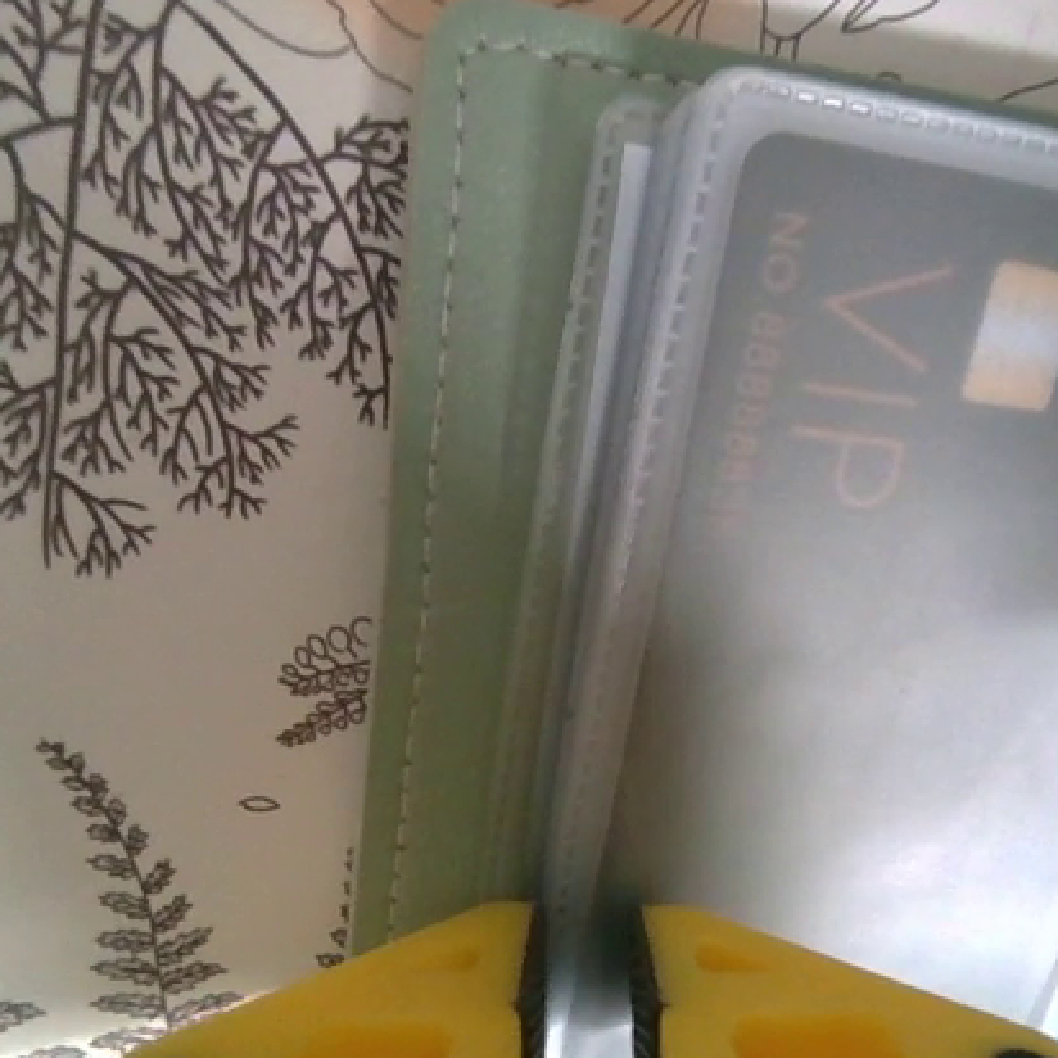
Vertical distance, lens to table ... 8.4 centimeters
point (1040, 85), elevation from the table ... 0.0 centimeters
